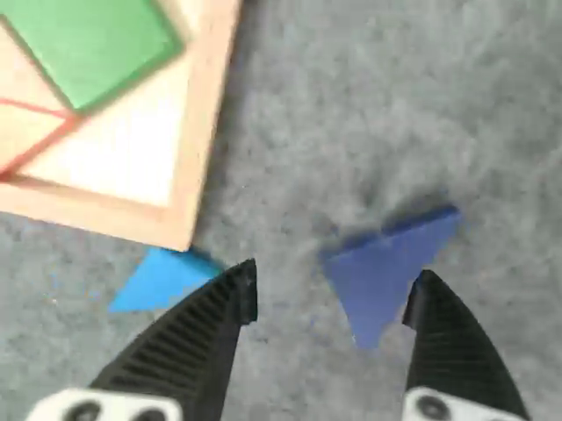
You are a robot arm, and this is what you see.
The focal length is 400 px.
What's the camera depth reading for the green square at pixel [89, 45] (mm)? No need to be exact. approx. 109 millimetres
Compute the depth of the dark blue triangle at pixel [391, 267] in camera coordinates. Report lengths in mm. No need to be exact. approx. 141 millimetres
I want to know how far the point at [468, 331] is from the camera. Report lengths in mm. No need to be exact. approx. 94 millimetres
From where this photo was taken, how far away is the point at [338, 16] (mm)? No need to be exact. approx. 116 millimetres
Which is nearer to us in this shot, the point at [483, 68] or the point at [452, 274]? the point at [483, 68]
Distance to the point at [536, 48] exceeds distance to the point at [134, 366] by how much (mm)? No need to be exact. approx. 36 millimetres
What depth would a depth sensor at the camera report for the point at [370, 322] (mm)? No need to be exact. approx. 150 millimetres
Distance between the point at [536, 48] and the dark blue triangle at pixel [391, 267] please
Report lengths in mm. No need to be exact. approx. 82 millimetres
